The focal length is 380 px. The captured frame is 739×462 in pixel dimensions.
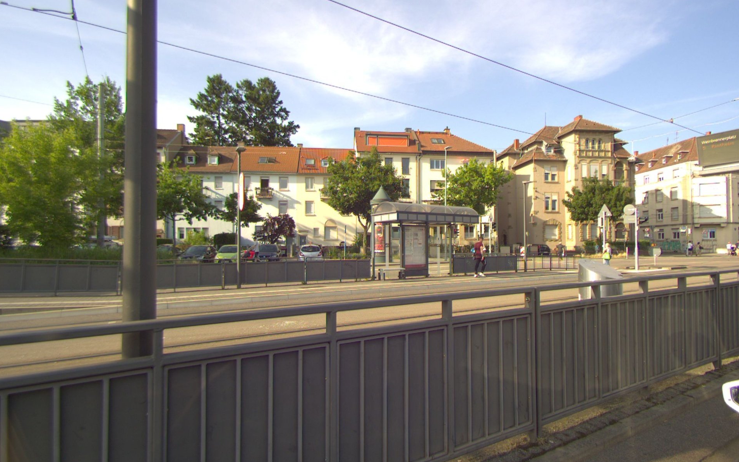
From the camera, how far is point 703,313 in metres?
3.77

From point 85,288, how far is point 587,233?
176 ft

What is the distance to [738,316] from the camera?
13.9 ft

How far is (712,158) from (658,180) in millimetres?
74023

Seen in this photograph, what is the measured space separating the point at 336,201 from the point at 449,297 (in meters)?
28.7

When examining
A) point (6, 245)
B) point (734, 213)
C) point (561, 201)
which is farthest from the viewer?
point (734, 213)

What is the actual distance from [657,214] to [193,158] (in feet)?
249

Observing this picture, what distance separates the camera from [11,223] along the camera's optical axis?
18188 mm

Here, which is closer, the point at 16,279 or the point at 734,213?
the point at 16,279

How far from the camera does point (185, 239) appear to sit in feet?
146

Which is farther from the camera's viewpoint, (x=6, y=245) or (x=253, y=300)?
(x=6, y=245)

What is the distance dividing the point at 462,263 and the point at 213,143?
44.0m

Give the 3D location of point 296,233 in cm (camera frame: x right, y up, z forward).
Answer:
(-917, -29, 4807)

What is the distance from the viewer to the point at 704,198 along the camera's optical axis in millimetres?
59777

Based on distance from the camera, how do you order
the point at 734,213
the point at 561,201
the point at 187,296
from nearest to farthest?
the point at 187,296 < the point at 561,201 < the point at 734,213

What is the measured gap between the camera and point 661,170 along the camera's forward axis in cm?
6637

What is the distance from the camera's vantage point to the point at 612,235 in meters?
50.4

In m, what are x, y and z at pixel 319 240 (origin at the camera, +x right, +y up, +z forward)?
(-6.26, -1.13, 48.34)

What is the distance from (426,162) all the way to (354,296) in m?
41.1

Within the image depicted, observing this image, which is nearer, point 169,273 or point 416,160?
point 169,273

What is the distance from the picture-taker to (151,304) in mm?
9061

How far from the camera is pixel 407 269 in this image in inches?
643

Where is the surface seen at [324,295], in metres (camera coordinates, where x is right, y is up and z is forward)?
(-1.29, -1.77, 10.92)
